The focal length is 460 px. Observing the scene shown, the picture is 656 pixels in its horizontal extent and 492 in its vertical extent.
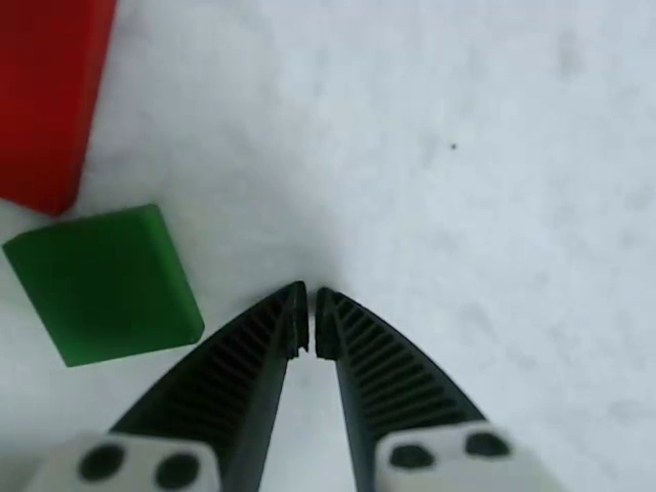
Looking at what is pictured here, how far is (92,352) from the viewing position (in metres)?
0.118

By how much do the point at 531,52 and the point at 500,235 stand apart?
4.1 cm

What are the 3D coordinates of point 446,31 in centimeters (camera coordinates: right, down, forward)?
(2.3, -4.5, 9.7)

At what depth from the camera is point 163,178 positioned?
0.109 meters

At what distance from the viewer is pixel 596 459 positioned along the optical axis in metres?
0.141

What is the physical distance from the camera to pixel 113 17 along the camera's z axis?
3.77 inches

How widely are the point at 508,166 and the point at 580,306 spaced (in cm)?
4.4

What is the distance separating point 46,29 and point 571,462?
0.176 meters

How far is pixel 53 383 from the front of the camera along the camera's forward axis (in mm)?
133

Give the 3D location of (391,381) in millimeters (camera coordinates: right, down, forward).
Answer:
(10, 27, 93)

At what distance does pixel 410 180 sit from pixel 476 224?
0.020 meters

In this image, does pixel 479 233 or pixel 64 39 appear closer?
pixel 64 39

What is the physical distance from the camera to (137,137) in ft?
0.347

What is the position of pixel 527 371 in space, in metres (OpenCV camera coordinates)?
(0.053, 0.035, 0.130)

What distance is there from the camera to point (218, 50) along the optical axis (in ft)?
0.324

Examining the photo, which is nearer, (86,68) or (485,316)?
(86,68)

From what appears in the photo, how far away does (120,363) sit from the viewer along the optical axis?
0.427 feet

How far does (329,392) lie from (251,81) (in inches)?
3.40

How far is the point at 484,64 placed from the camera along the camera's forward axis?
10.0 centimetres
